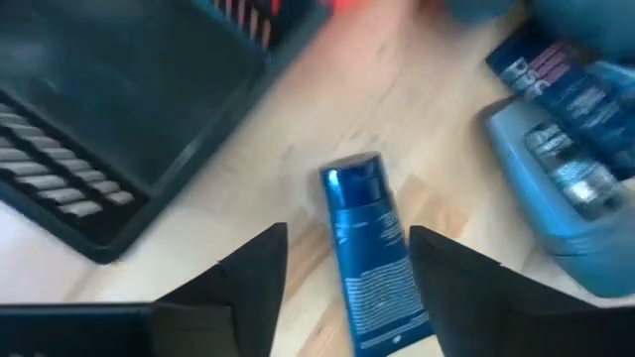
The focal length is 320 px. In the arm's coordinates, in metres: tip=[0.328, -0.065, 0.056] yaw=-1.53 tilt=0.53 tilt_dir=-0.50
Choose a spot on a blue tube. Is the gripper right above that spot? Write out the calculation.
Blue tube: at (369, 260)
Going straight down, the gripper lands at: (312, 230)
Offset right in the image ≈ 0.020 m
Offset up in the image ≈ -0.012 m
Image right, in the arm's axes = (cos(yaw), sin(yaw)) = (cos(-1.53), sin(-1.53)) = (0.041, -0.999)
Image up, in the arm's axes = (-sin(yaw), cos(yaw)) = (0.999, 0.041)
Move = offset right · image right + offset up · image up = 0.020 · (0.041, -0.999) + (-0.012) · (0.999, 0.041) = (-0.011, -0.020) m
Goal = tip + move = (0.328, -0.065) + (-0.011, -0.020) = (0.317, -0.085) m
Length of the move = √((-0.011)² + (-0.020)²) = 0.023 m
Lined up (within 0.02 m)? 0.023 ≥ 0.02, so no
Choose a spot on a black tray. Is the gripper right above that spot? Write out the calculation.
Black tray: at (119, 118)
Going straight down, the gripper lands at: (312, 230)
Offset right in the image ≈ -0.086 m
Offset up in the image ≈ 0.049 m
Image right, in the arm's axes = (cos(yaw), sin(yaw)) = (cos(-1.53), sin(-1.53)) = (0.041, -0.999)
Image up, in the arm's axes = (-sin(yaw), cos(yaw)) = (0.999, 0.041)
Move = offset right · image right + offset up · image up = -0.086 · (0.041, -0.999) + 0.049 · (0.999, 0.041) = (0.045, 0.088) m
Goal = tip + move = (0.328, -0.065) + (0.045, 0.088) = (0.373, 0.023) m
Length of the move = √(0.045² + 0.088²) = 0.099 m
Lined up (within 0.02 m)? 0.099 ≥ 0.02, so no
